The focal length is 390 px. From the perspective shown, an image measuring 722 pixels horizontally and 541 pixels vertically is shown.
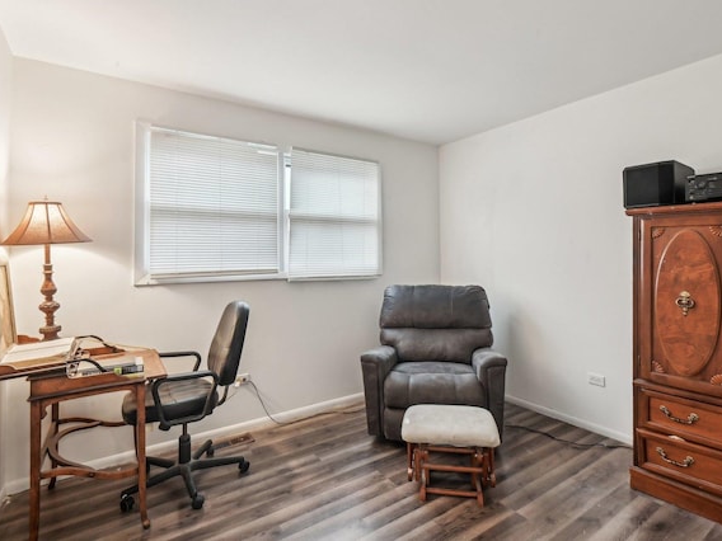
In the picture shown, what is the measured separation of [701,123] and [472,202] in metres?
1.83

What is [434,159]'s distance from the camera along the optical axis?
13.8ft

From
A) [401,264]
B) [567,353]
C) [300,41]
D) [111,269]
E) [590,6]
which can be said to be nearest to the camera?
[590,6]

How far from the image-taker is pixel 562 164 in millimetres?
3088

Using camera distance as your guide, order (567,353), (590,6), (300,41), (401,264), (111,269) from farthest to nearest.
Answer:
(401,264), (567,353), (111,269), (300,41), (590,6)

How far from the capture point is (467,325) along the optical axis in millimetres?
3203

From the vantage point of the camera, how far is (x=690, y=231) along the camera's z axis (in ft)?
6.51

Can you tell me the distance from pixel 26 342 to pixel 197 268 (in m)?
1.02

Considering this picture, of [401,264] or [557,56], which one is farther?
[401,264]

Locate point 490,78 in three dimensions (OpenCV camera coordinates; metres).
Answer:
(0.87, -1.30, 2.61)

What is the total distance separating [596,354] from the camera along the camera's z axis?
9.50ft

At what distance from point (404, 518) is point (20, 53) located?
336cm

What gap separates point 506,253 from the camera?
11.7ft

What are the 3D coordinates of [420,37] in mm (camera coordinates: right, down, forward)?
(329, -1285, 2146)

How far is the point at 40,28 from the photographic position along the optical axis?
6.87 ft

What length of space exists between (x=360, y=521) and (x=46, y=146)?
2.81 metres

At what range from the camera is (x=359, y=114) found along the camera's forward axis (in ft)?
10.8

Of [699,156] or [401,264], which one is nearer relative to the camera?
[699,156]

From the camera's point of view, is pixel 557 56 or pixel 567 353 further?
pixel 567 353

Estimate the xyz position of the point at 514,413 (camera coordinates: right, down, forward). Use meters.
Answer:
(1.32, 1.23, 3.32)

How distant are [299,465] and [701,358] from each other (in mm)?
2374

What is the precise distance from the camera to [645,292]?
216cm

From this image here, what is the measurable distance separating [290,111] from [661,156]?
8.90 ft
